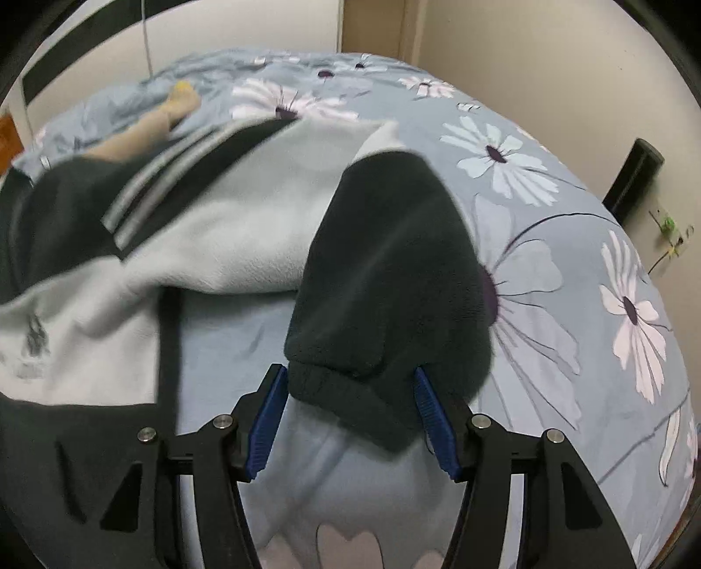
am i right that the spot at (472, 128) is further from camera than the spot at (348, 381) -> yes
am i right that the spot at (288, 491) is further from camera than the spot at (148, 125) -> no
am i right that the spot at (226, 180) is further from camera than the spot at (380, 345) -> yes
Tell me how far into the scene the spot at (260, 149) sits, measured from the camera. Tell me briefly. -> The camera is separated from the spot at (260, 149) by 16 cm.
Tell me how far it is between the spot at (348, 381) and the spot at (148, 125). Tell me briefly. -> The spot at (348, 381) and the spot at (148, 125) are 38 cm apart.
